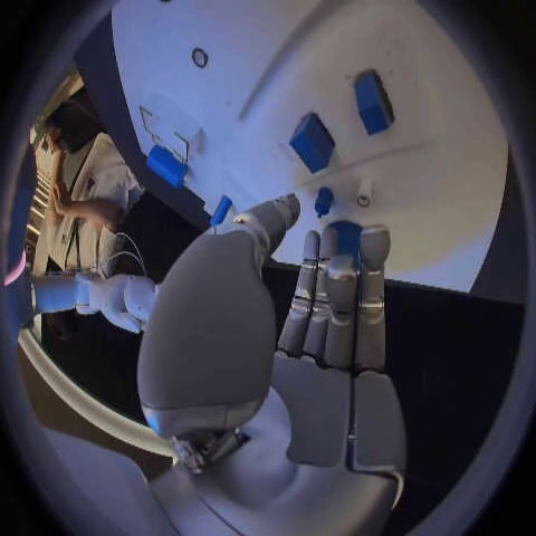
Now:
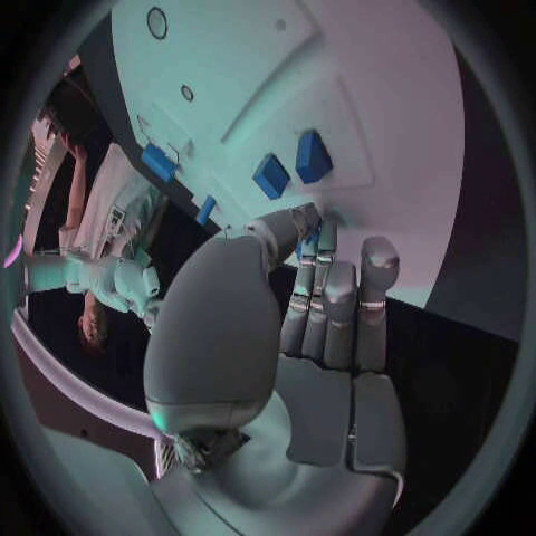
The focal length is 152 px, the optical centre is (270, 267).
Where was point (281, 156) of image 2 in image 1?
[325, 114]
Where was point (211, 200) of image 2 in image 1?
[226, 201]
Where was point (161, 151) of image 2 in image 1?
[168, 152]
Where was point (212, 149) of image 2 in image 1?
[228, 131]
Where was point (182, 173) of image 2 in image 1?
[191, 176]
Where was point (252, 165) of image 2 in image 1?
[284, 136]
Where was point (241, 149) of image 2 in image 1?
[267, 119]
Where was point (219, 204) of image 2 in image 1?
[235, 204]
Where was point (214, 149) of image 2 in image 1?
[231, 130]
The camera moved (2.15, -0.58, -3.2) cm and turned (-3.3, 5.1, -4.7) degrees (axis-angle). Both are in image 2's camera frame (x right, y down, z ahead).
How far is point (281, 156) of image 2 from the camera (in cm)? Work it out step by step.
In image 1: (325, 114)
Lens distortion: too large to triangulate
Depth by eye ~ 9.5 cm
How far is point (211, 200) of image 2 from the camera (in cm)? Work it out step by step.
In image 1: (226, 201)
Lens distortion: too large to triangulate
Depth by eye ~ 21.0 cm
